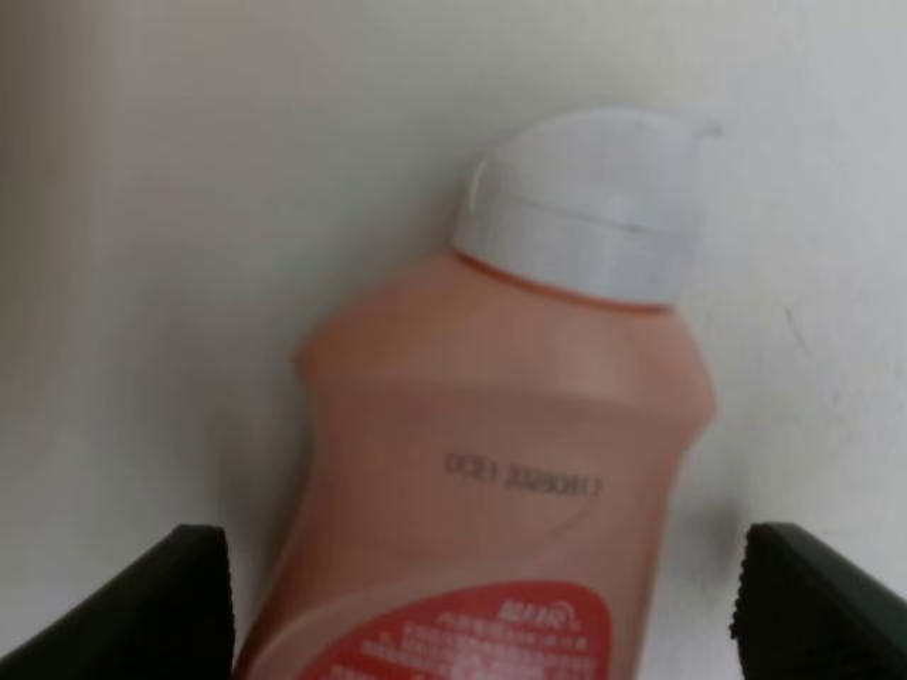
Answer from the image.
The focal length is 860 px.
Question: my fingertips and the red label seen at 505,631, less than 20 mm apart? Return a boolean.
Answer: False

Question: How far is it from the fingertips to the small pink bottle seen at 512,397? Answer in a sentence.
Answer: Measured from the fingertips, the small pink bottle seen at 512,397 is 1.8 in away.

